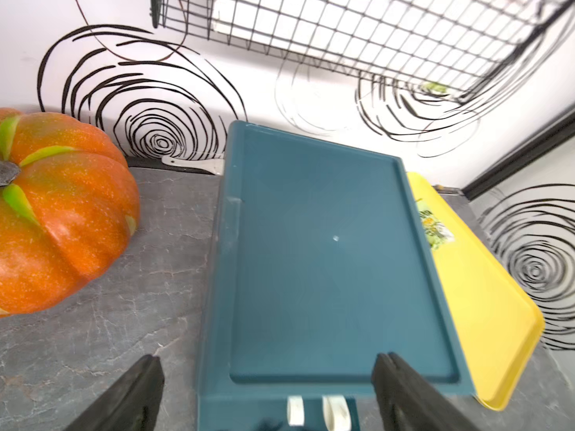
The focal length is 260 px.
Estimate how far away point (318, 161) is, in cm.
24.4
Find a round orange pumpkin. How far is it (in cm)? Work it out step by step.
Pixel: (18, 198)
Endpoints: (17, 110), (17, 313)
Apparent span = 313 - 110 = 203 px
True span ≈ 20.6 cm
Distance = focal length × true span / apparent span = 260 × 20.6 / 203 = 26.4 cm
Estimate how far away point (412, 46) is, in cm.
18.5
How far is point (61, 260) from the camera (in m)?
0.255
